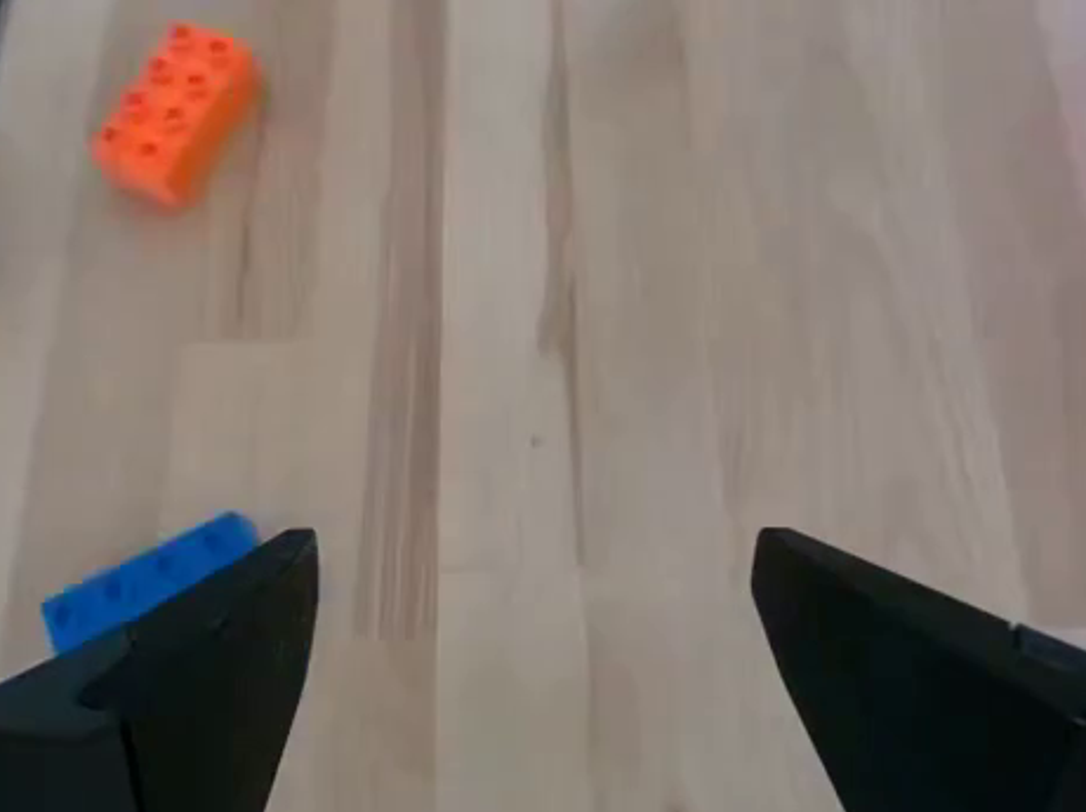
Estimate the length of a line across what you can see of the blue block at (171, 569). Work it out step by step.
True size ≈ 6.4 cm
Endpoints: (47, 629), (255, 529)
Size in the image = √((255 - 47)² + (629 - 529)²) = 231 px
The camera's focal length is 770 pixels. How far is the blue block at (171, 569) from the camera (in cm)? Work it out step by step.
Depth = focal length · true size / size in the image = 770 · 6.4 / 231 = 21.3 cm
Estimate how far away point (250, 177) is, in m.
0.282
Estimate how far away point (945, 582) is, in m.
0.233
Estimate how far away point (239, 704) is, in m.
0.078
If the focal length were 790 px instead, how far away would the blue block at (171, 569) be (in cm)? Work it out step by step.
Depth = focal length · true size / size in the image = 790 · 6.4 / 231 = 21.9 cm
